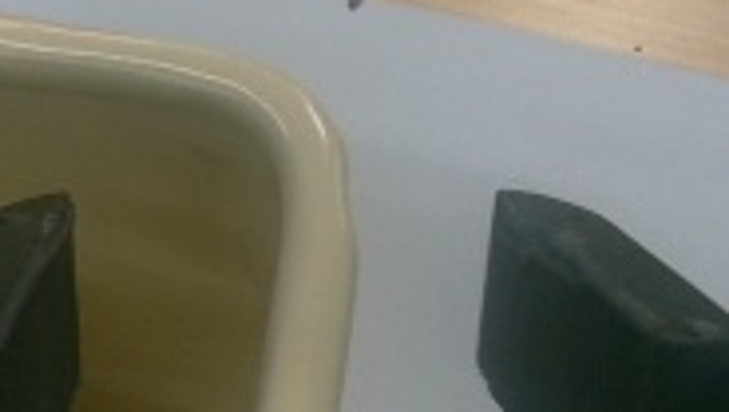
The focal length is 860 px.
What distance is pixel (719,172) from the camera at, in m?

~0.233 metres

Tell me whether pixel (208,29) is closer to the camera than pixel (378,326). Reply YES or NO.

NO

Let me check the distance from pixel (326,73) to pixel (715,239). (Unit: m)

~0.104 metres

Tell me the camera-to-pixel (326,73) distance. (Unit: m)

~0.236 metres

